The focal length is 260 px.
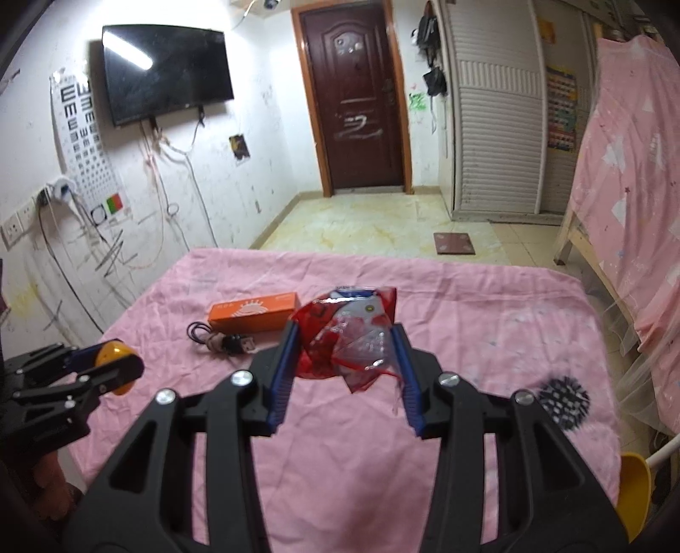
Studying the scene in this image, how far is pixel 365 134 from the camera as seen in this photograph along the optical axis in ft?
7.516

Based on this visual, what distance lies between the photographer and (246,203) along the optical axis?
1787 millimetres

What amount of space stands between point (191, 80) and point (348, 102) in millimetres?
1548

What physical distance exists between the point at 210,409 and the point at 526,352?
222mm

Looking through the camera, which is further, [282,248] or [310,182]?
[310,182]

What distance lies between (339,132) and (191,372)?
8.327 feet

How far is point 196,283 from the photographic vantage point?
0.321 metres

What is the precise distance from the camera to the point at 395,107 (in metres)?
2.103

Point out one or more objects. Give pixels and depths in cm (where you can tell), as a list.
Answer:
- tiled floor (361, 221): 210.5 cm
- television (166, 72)
- eye chart (81, 141)

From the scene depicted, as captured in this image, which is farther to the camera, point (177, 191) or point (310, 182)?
point (310, 182)

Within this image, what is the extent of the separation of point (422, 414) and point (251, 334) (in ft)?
0.667

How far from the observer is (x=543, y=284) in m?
0.216

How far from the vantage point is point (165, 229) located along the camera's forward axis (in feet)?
3.497

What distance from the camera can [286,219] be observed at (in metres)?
2.351

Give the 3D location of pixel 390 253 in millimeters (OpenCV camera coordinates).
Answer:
(297, -95, 1680)

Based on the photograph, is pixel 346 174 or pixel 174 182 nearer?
pixel 174 182

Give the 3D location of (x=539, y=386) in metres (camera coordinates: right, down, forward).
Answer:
(0.150, 0.091, 0.144)

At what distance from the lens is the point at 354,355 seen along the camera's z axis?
10.7 cm
